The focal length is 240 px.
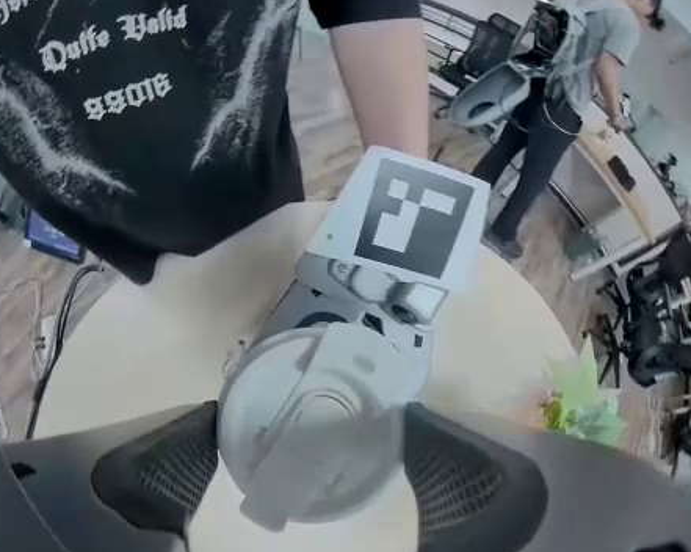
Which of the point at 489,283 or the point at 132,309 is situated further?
the point at 489,283

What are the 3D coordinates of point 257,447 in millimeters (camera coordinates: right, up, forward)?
(-32, -66, 73)

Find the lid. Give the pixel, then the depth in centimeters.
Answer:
(311, 422), 7.8 centimeters

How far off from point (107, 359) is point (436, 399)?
443 mm

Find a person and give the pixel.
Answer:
[567,71]

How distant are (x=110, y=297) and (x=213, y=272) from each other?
0.164 m

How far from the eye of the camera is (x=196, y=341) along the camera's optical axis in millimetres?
249

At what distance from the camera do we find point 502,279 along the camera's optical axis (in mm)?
401

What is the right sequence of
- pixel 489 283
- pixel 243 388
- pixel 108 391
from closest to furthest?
pixel 243 388
pixel 108 391
pixel 489 283

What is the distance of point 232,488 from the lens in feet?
0.623

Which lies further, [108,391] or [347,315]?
[108,391]

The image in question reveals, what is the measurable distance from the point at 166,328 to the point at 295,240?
0.706 ft

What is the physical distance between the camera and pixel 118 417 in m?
0.182

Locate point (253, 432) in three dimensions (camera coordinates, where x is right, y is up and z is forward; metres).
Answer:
(-0.033, -0.059, 0.074)

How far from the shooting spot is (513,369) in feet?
1.090

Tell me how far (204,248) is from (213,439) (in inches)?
11.00

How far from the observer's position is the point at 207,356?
9.66 inches

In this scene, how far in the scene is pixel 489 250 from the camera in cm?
42.4

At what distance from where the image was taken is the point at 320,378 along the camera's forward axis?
83 mm
